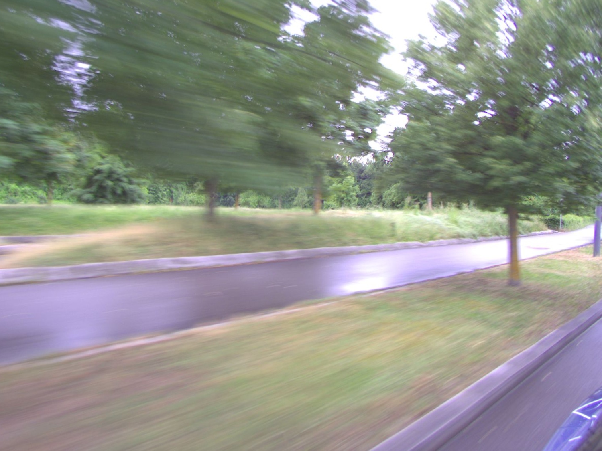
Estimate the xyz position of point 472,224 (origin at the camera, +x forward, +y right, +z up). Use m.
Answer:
(20.65, 8.49, 0.07)

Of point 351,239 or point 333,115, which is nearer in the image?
point 333,115

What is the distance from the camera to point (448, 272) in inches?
369

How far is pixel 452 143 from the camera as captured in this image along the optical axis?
282 inches

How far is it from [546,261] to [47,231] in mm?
13244

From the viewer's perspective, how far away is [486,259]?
40.4ft

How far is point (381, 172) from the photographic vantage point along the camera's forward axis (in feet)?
30.0

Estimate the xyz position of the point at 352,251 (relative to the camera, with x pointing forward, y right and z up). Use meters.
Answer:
(12.48, 1.58, -0.75)

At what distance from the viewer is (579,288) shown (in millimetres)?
8241

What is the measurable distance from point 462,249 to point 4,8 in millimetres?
15466

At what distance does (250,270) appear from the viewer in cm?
835

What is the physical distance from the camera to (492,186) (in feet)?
24.1

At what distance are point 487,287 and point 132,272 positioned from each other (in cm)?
668

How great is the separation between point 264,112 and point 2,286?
5.80 meters

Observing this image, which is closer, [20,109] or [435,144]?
[20,109]

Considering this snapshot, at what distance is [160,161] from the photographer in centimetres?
166

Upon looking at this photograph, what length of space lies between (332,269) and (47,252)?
5.70 meters

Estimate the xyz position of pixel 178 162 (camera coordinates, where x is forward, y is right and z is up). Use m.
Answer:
(1.59, -0.50, 0.25)

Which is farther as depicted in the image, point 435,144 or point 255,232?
point 255,232

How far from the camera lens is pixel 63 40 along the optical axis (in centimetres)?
132

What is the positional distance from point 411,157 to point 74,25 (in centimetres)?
789

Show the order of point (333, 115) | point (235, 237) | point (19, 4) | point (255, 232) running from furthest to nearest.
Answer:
point (255, 232) > point (235, 237) > point (333, 115) > point (19, 4)

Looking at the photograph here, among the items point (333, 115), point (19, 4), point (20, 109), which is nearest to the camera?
point (19, 4)
